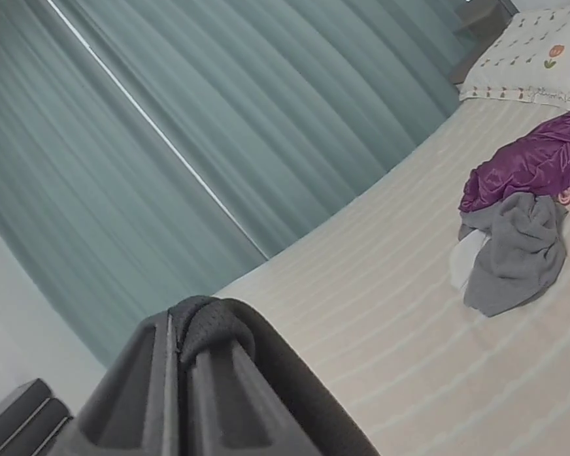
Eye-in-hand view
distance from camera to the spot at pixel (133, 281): 82 inches
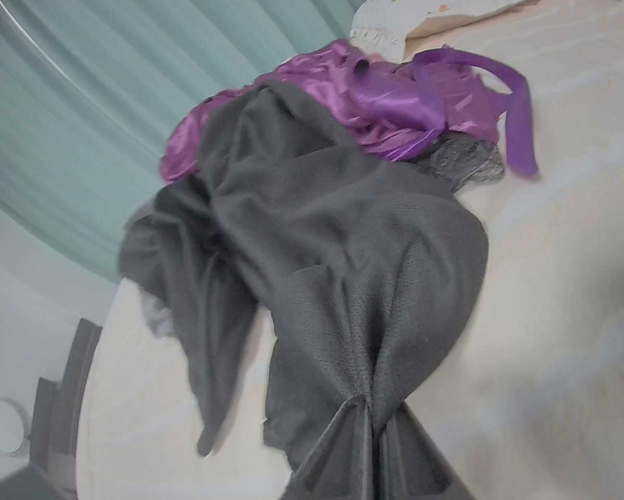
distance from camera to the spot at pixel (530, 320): 3 inches
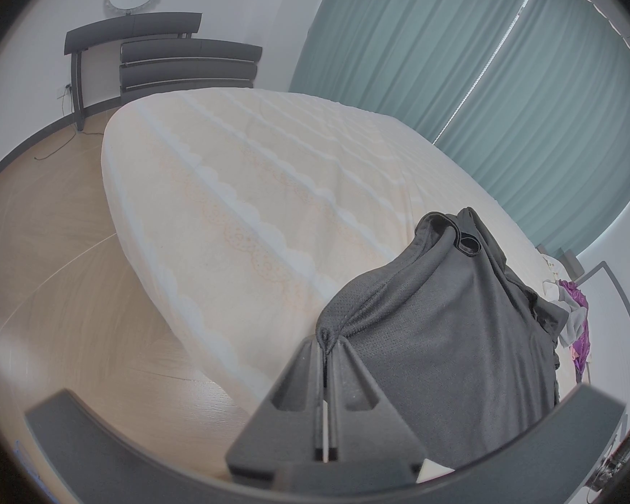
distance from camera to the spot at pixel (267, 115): 11 inches
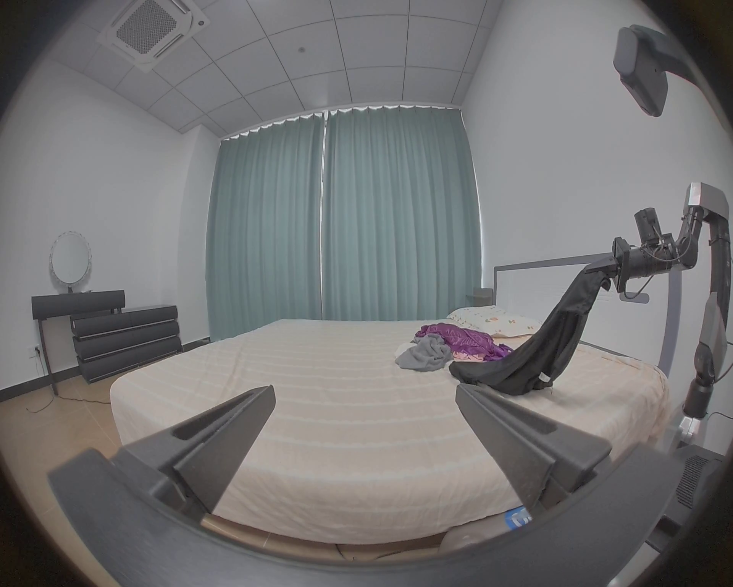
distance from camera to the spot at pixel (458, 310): 61 inches
